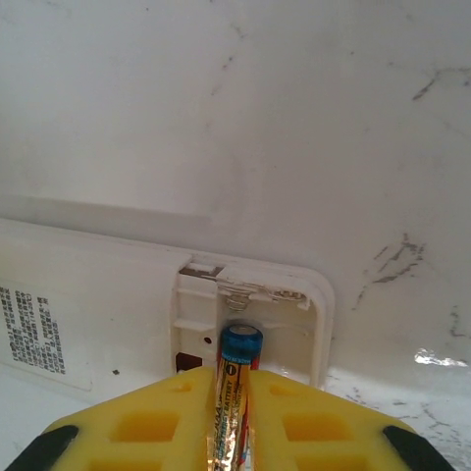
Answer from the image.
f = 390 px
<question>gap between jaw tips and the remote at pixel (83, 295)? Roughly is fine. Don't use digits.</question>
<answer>five centimetres</answer>
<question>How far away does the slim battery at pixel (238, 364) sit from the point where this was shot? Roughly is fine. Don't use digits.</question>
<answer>nine centimetres</answer>
